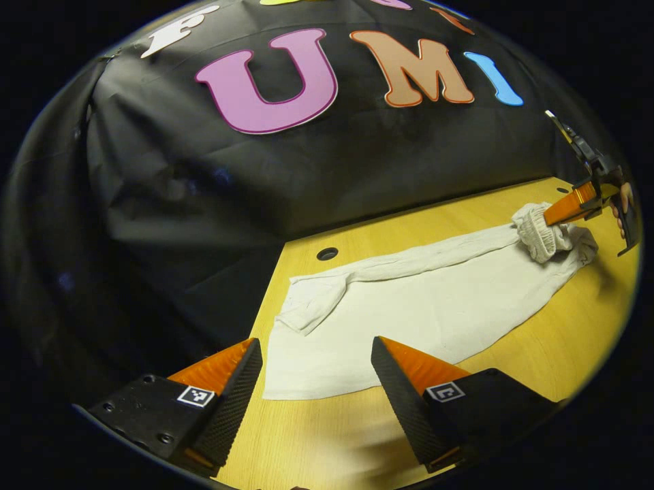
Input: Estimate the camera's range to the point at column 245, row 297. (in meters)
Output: About 0.62 meters.
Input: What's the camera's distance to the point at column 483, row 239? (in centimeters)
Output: 36 centimeters, roughly.
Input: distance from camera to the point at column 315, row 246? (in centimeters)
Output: It's roughly 57 centimeters from the lens.
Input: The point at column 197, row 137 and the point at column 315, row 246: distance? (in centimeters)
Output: Best guess: 44 centimeters.
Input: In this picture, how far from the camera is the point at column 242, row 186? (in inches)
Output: Maybe 19 inches.
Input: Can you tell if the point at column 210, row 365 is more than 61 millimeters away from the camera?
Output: Yep.
